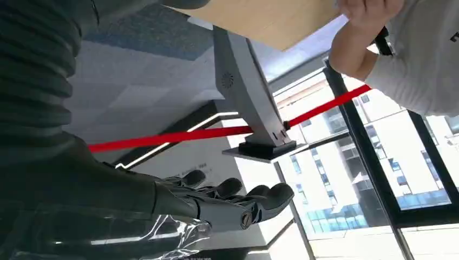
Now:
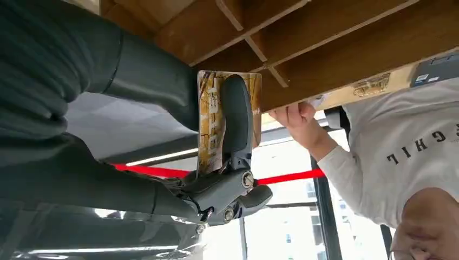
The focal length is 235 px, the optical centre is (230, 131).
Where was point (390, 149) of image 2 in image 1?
[453, 27]
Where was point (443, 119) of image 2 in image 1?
out of view
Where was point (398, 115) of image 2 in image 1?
out of view
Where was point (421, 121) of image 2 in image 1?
out of view
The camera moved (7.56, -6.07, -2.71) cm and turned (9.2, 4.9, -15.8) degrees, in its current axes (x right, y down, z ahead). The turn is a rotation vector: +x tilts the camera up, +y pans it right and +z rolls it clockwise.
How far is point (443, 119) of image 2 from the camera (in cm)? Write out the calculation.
In image 1: out of view, so can't triangulate
Depth ~ 66.9 cm
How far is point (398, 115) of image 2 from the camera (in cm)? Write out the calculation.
In image 1: out of view, so can't triangulate
Depth ~ 73.5 cm
